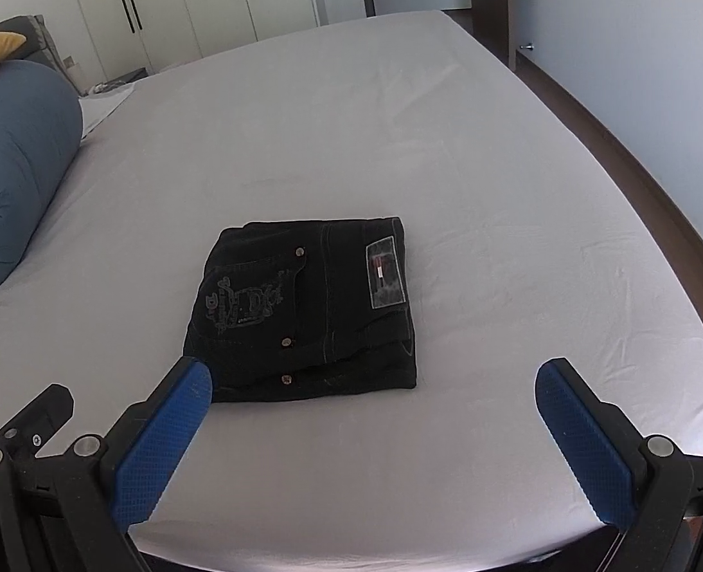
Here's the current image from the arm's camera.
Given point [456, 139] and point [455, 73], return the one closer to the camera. point [456, 139]
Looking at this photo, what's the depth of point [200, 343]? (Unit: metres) 0.475 meters
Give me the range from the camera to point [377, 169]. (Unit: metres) 0.670 meters
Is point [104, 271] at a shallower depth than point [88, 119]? yes
